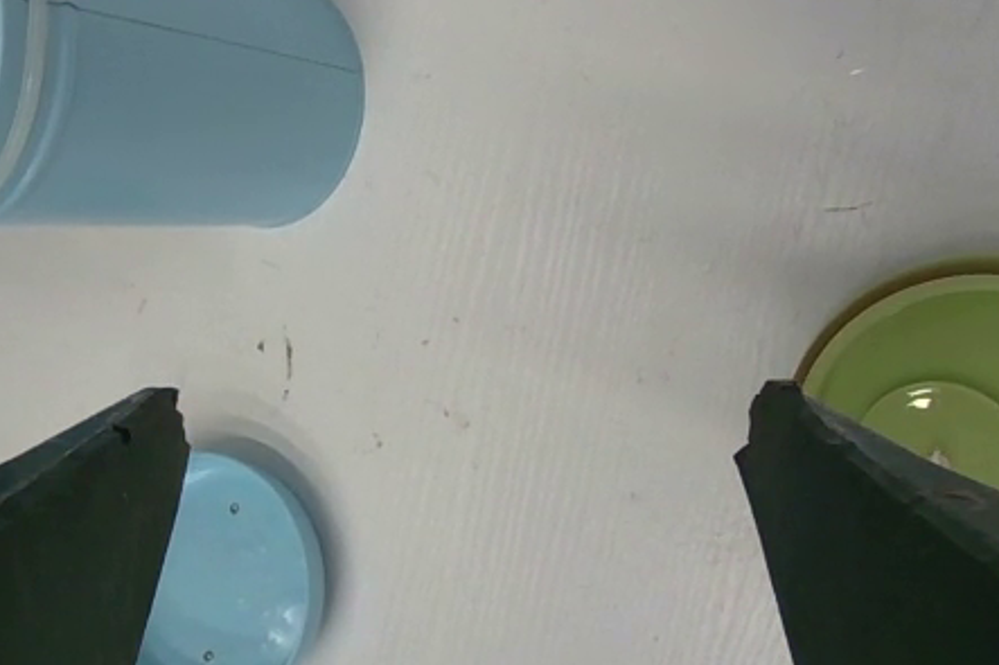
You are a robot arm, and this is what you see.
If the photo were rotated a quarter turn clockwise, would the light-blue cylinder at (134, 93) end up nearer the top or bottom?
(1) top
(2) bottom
(1) top
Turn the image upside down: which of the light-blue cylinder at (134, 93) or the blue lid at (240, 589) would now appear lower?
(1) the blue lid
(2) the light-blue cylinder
(2) the light-blue cylinder
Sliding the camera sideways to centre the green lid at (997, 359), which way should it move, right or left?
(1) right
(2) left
(1) right
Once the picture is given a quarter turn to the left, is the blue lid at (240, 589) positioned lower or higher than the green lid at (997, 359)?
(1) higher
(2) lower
(2) lower
